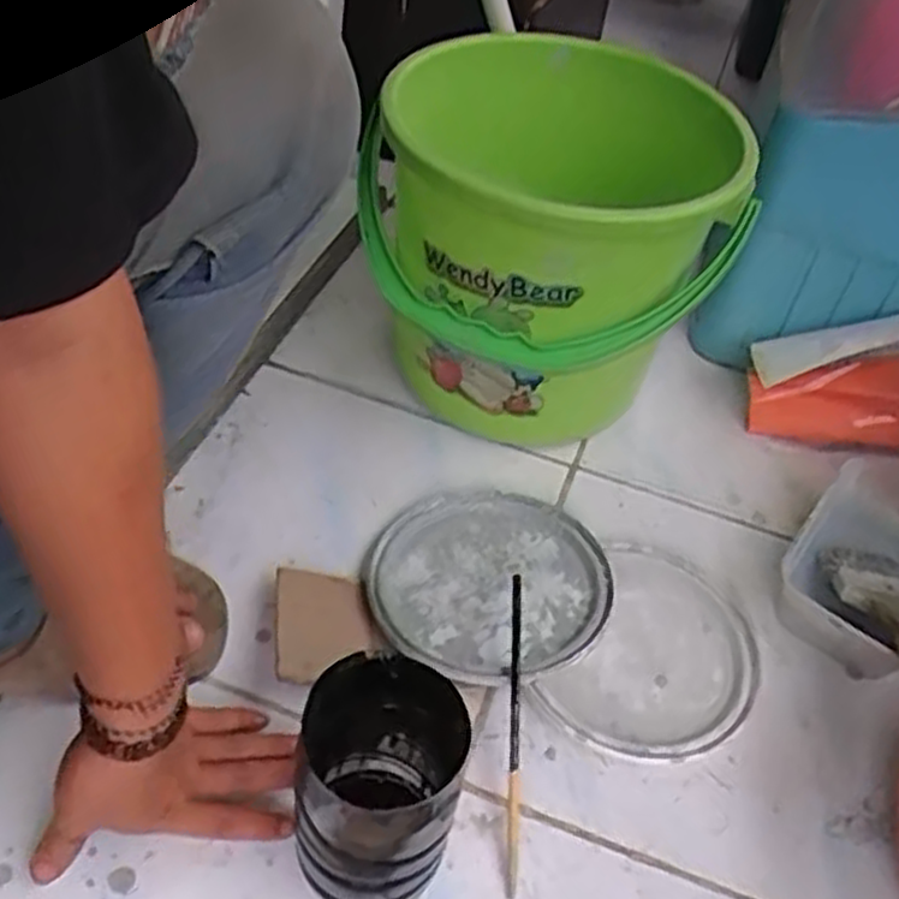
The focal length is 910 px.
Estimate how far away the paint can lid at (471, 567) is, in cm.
66.0
